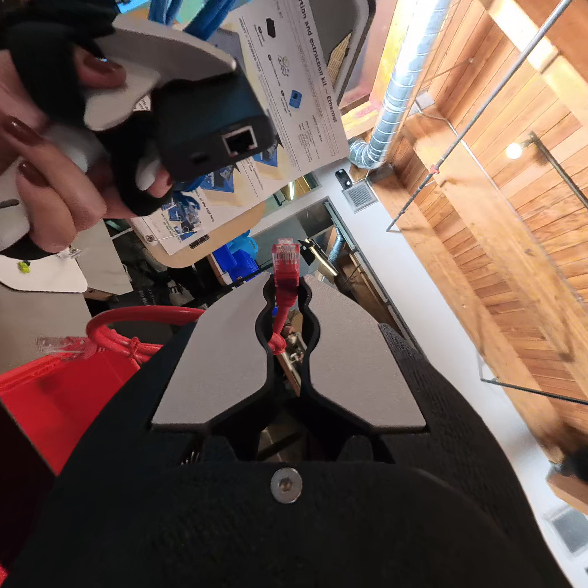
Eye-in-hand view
Input: Work out how far the surface at (46, 491) is from the camera's viewpoint. (in cm)
Output: Somewhere near 21.0cm.
Input: Looking at this photo, what's the depth of the surface at (411, 123)? (in cm)
Output: About 292.0cm from the camera.
Input: Work out how far the surface at (77, 363) is from the camera's viewpoint. (in cm)
Output: Estimated at 33.4cm.
Input: What's the length of the vector from the surface at (77, 363) to the surface at (334, 248)? (in cm)
Output: Roughly 474.5cm in a straight line.
Input: Check whether the surface at (367, 103) lies at a greater depth than the surface at (381, 523). Return a boolean.
Output: True
Input: The surface at (334, 248) and the surface at (188, 81): which is further from the camera?
Output: The surface at (334, 248) is further away.
